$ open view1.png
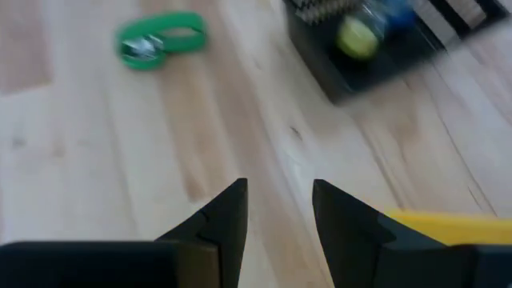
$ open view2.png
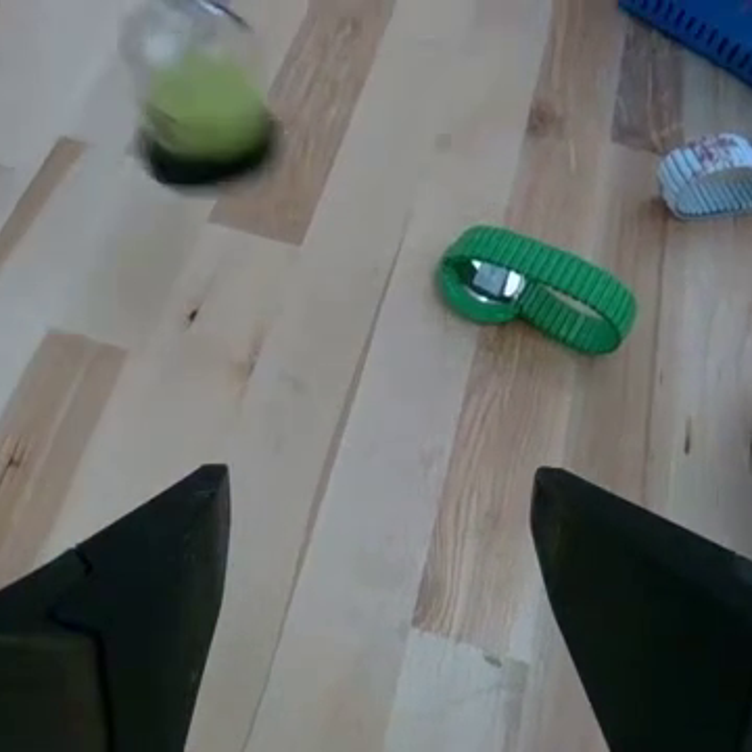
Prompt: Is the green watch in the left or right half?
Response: right

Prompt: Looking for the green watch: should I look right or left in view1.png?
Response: left

